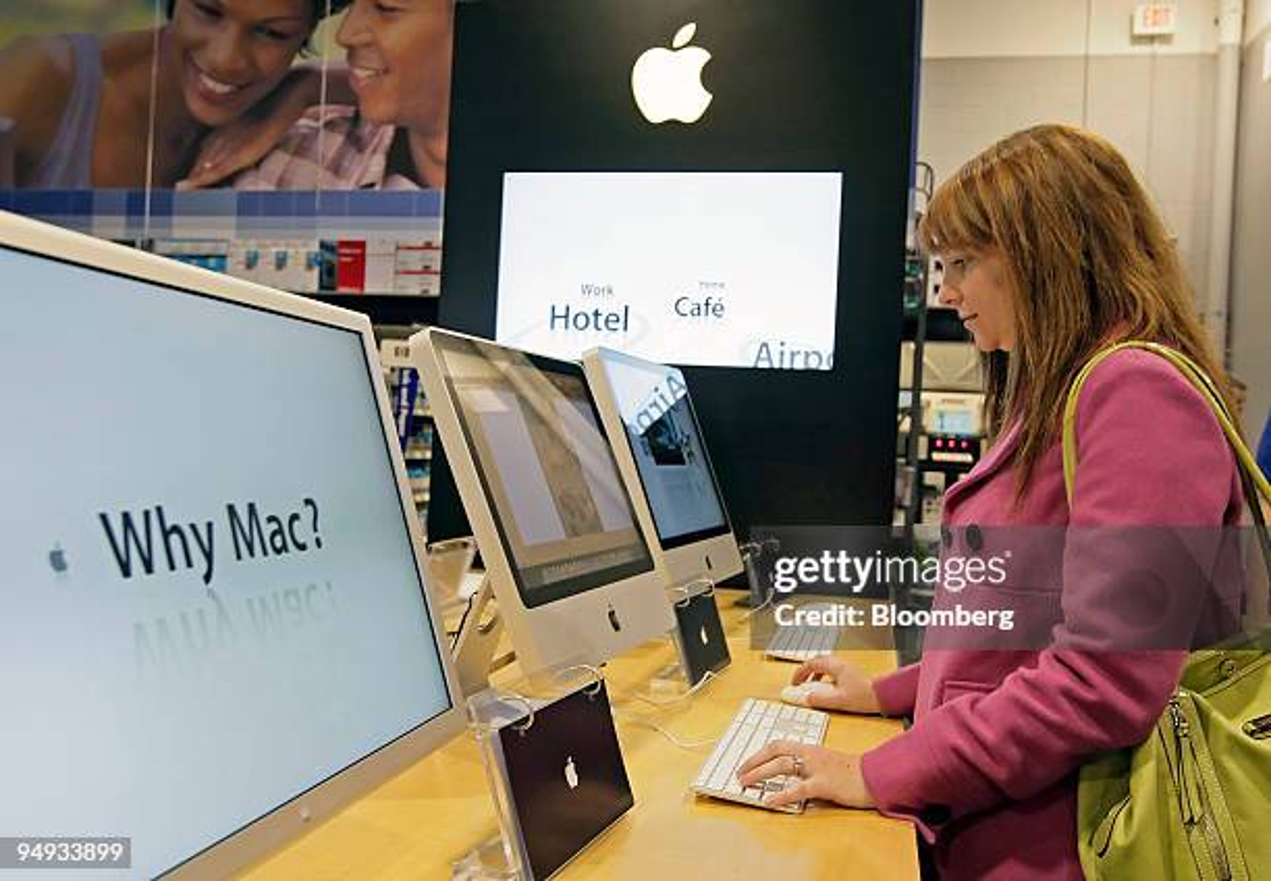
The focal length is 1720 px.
### Tell me the distance between the camera and the white keyboard at (750, 742). Answer in a sentence.
I'd say 245 centimeters.

### Give me the depth of the white cable at (663, 732). Tell me briefly.
About 254 centimeters.

### Which is the more faraway one, pixel (354, 566) or the monitor stand at (480, 643)? Answer in a sentence.
The more distant is the monitor stand at (480, 643).

### How far apart, point to point, are the computer monitor at (545, 499) and the monitor stand at (480, 643)? Tell me briefly.
Around 22 centimeters, point to point.

### Which is the more distant of the computer monitor at (545, 499) and the apple logo at (671, 79)? Answer in a sentence.
The more distant is the apple logo.

